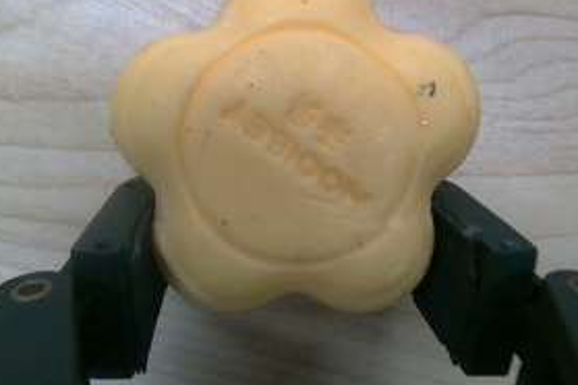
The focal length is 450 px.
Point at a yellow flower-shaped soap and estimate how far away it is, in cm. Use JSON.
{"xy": [297, 112], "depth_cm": 6.1}
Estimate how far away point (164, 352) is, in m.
0.12
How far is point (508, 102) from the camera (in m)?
0.11
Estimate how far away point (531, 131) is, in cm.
11.2
